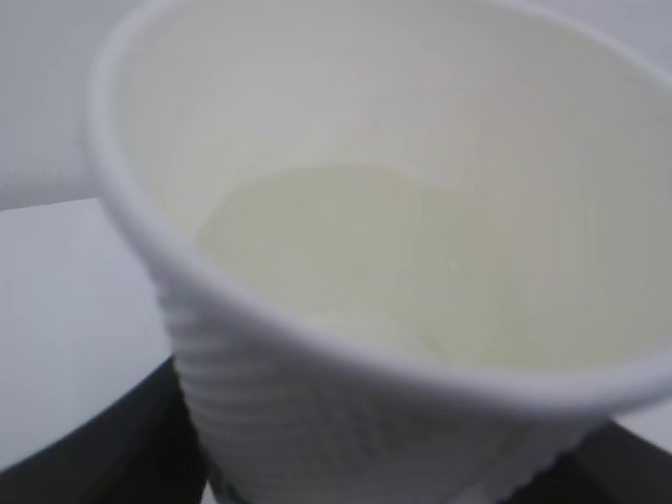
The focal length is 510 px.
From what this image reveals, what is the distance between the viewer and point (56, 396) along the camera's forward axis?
0.659 ft

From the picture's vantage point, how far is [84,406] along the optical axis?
0.20 metres

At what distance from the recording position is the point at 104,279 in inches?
10.08

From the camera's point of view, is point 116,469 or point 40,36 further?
point 40,36

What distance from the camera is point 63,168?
32.5cm

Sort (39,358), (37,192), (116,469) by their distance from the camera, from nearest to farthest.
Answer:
(116,469), (39,358), (37,192)

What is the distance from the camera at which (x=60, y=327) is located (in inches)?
9.00

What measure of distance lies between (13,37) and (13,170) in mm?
81

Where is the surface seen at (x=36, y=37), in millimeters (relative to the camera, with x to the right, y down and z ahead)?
(-159, -105, 276)

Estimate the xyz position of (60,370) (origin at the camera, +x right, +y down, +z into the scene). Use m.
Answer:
(-0.111, 0.055, 0.211)

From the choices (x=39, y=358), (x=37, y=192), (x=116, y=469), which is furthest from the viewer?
(x=37, y=192)

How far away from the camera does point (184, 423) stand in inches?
3.41

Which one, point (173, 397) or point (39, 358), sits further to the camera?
point (39, 358)

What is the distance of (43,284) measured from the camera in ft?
0.82

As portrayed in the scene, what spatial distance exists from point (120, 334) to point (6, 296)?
60 millimetres

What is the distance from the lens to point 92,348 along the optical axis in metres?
0.22

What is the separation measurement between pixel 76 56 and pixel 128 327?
16.0 centimetres

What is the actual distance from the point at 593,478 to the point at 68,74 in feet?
1.04

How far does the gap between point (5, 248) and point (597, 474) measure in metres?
0.29

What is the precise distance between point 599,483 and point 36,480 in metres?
0.07

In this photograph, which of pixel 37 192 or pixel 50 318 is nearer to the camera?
pixel 50 318

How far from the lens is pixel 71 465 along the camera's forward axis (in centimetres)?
6.6

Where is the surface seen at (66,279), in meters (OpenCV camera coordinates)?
(-0.131, 0.022, 0.253)
